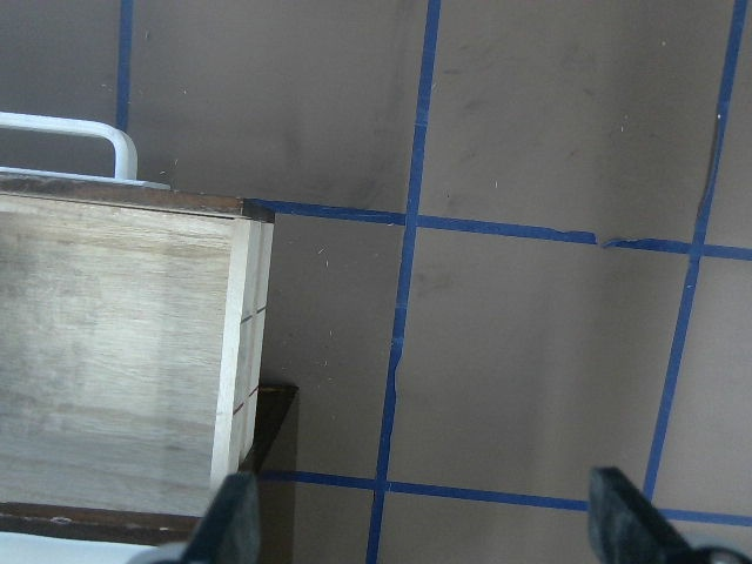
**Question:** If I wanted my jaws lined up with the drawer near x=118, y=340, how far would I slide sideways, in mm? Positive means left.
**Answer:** 179

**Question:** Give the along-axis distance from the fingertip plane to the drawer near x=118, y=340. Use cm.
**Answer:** 18.5

